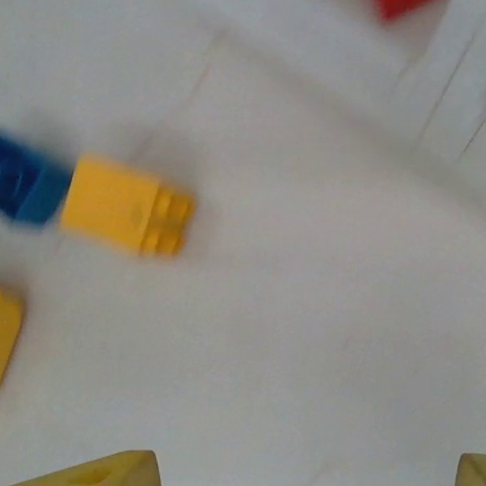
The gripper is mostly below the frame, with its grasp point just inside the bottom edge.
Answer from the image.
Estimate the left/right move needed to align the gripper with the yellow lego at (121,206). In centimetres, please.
7.4 left
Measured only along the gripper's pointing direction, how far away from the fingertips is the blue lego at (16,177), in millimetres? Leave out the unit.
158
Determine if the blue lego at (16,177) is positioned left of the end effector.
yep
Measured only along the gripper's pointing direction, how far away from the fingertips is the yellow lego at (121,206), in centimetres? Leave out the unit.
12.9
